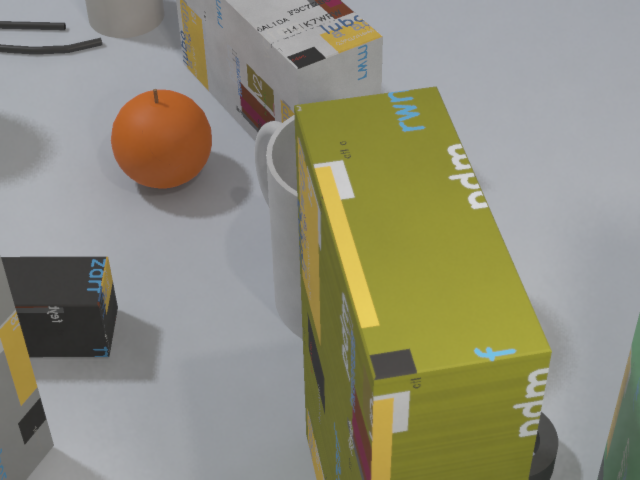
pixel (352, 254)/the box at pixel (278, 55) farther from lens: The box at pixel (278, 55)
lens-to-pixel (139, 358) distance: 70.9cm
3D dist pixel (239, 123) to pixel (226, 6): 9.5cm
